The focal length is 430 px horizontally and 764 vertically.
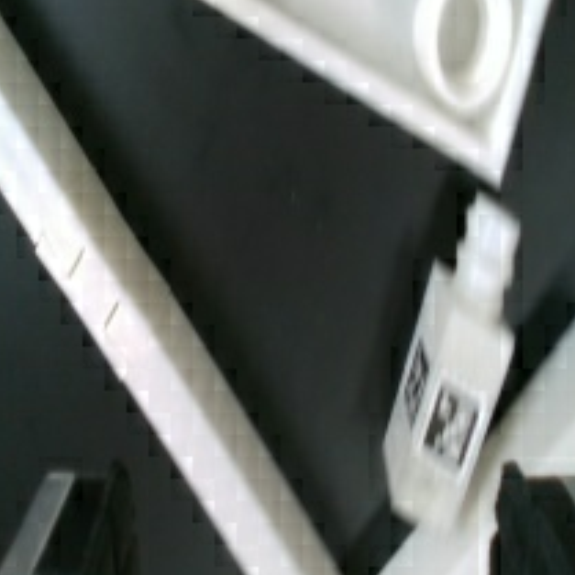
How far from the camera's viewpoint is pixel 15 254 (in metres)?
0.223

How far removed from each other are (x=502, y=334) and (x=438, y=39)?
3.08 inches

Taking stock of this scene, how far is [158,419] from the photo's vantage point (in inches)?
8.12

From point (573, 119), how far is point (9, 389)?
298 millimetres

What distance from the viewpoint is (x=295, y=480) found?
0.246 meters

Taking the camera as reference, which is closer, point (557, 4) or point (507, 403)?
point (557, 4)

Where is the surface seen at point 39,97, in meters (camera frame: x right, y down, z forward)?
(-0.112, -0.048, 0.196)

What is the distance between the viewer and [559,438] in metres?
0.204

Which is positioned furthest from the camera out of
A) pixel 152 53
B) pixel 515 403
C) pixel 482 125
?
pixel 515 403

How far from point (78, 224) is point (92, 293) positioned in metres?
0.018

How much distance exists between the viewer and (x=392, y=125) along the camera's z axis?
20.5 centimetres

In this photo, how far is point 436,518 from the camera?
212 millimetres

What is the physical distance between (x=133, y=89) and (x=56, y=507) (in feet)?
0.508

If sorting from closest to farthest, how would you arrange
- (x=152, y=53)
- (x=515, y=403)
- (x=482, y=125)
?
(x=482, y=125) → (x=152, y=53) → (x=515, y=403)

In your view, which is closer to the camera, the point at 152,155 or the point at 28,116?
the point at 28,116

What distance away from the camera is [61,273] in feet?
0.632

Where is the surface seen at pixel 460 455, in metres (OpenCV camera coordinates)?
(0.081, 0.044, 0.205)

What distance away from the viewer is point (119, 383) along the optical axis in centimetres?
23.7

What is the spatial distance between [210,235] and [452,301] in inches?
4.60

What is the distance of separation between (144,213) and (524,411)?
0.661 ft

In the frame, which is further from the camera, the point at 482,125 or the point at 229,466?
the point at 229,466

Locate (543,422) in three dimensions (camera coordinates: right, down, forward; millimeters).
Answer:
(125, 37, 214)

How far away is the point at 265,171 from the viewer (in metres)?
0.211
